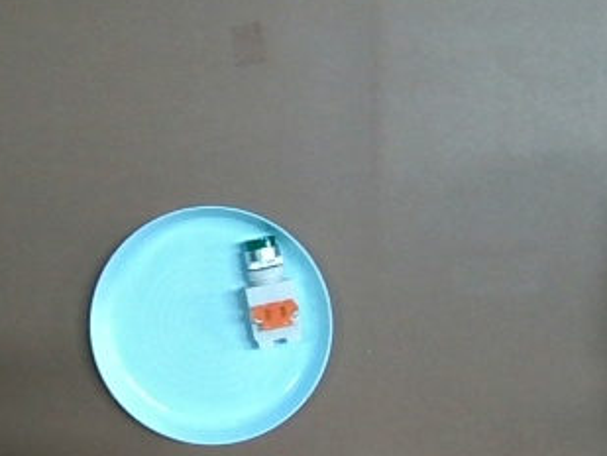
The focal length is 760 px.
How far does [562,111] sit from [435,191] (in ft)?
0.37

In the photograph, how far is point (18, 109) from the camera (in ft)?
1.86

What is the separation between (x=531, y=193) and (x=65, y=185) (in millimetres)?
357

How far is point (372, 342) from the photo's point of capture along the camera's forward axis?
0.60 m

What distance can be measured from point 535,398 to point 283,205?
0.25 metres

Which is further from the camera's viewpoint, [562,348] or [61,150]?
[562,348]

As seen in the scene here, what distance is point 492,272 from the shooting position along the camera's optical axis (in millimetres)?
608

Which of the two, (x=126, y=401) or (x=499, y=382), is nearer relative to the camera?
(x=126, y=401)

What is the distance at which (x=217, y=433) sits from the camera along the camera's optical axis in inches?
22.80

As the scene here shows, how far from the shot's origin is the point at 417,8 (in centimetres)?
59.5

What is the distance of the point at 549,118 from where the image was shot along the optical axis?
0.61m

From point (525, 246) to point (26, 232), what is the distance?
0.39 meters

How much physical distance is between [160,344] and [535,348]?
297 mm

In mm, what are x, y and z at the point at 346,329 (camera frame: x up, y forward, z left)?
(-80, 598, -33)

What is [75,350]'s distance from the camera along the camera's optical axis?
57.7cm

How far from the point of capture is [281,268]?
1.861 ft

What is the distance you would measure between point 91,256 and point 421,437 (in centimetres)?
29.8

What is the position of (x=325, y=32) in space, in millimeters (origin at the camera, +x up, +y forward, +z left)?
(144, 588, -15)

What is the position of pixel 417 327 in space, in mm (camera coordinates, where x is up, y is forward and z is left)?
(-79, 603, -89)

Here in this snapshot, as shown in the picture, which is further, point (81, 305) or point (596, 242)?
point (596, 242)

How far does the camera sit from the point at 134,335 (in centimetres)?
57.6
